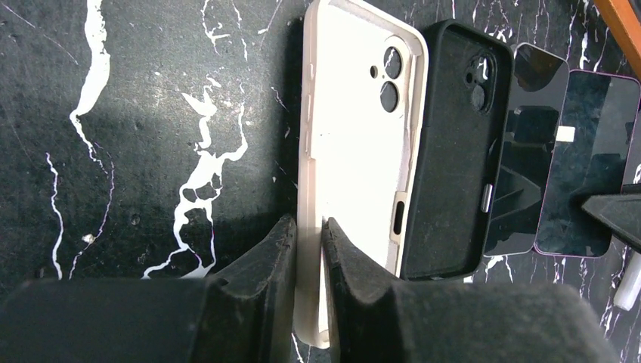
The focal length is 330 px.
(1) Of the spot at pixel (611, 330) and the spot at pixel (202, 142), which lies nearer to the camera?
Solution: spot at pixel (202, 142)
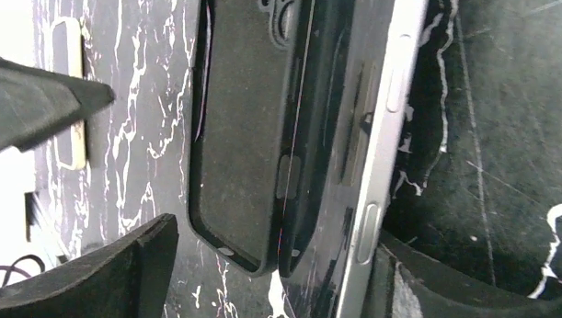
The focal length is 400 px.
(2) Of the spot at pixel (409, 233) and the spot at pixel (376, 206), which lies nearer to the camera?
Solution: spot at pixel (376, 206)
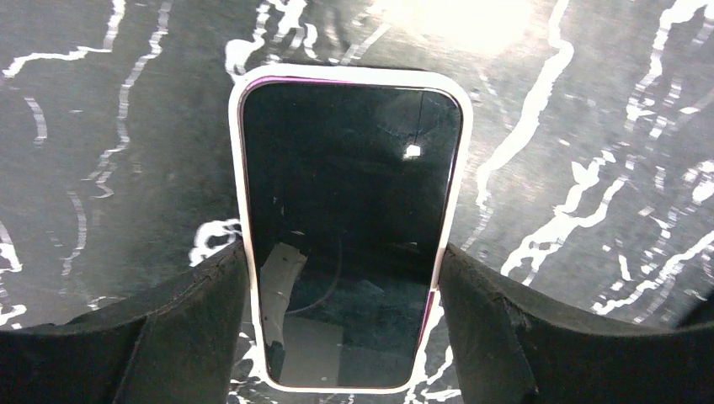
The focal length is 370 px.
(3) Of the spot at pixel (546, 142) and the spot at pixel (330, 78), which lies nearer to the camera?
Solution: spot at pixel (330, 78)
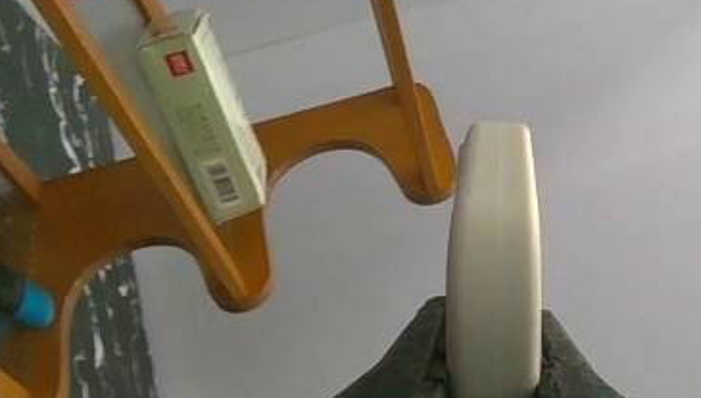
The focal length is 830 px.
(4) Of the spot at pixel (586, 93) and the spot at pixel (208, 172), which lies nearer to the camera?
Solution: spot at pixel (208, 172)
